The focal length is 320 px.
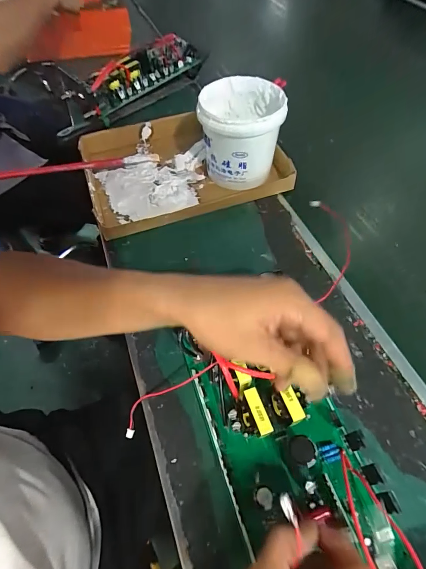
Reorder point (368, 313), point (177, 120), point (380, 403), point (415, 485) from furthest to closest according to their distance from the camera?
point (177, 120)
point (368, 313)
point (380, 403)
point (415, 485)

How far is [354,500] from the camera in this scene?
0.919ft

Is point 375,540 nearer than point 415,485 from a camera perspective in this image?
Yes

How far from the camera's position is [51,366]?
44.46 inches

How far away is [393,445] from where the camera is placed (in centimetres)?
31.1

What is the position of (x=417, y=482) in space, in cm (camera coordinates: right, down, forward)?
(18.8, 18.2, 29.4)

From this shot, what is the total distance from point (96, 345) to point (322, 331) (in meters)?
1.08

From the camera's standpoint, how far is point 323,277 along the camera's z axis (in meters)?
0.43

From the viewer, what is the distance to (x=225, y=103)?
0.50 meters

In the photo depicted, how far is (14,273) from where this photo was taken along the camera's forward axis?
306 mm

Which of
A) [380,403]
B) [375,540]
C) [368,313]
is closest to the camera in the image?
[375,540]

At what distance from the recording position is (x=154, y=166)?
1.826 feet

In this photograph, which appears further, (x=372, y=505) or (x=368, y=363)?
(x=368, y=363)

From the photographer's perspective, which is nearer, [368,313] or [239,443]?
[239,443]

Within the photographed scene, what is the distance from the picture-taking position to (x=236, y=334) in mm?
218

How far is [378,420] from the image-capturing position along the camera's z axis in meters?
0.32

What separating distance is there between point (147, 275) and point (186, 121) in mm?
427

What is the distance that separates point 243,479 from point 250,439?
3.5 cm

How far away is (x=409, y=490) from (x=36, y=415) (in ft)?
1.70

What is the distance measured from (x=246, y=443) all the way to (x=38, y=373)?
3.403 ft

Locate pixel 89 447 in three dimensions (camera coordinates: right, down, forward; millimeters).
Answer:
(-203, 266, 524)

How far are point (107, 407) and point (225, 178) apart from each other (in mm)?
425

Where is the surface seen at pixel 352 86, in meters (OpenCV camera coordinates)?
(0.397, -0.563, 0.910)
